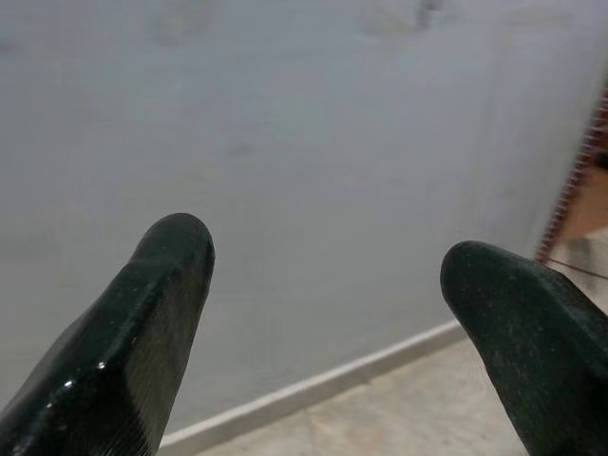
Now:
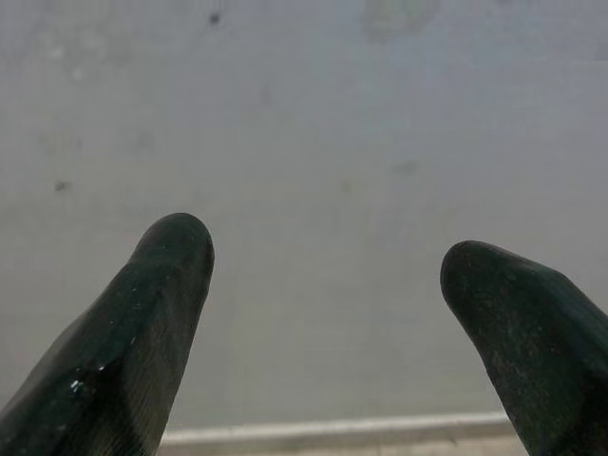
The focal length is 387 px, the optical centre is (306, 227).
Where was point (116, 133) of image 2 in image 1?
out of view
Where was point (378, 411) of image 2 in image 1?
[291, 377]
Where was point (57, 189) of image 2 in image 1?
out of view
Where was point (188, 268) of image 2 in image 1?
on the gripper
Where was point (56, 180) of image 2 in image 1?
out of view
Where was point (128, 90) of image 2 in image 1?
out of view
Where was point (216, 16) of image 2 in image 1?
out of view
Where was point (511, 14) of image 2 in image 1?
out of view
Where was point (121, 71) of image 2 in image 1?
out of view
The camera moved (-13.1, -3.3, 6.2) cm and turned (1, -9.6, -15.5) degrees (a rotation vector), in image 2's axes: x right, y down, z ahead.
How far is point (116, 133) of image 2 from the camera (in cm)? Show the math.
In image 1: out of view, so can't triangulate
Depth by eye ≈ 40.7 cm
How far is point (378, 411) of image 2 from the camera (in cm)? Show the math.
In image 1: (291, 377)
Lens distortion: small
Corrected for the turn = (291, 377) rotated by (-1, 9.6, 15.5) degrees = (315, 384)
Parallax in x = 315 − 378 = -63 px
Pixels from centre = 315 − 306 = 9 px
Depth = (focal length × move right − pixels from centre × move ahead) / parallax = (387 × (-13.1) − 9 × 6.2) / (-63) = (-5069.7 − 55.8) / (-63) = -5125.5 / (-63) = 81.4 cm
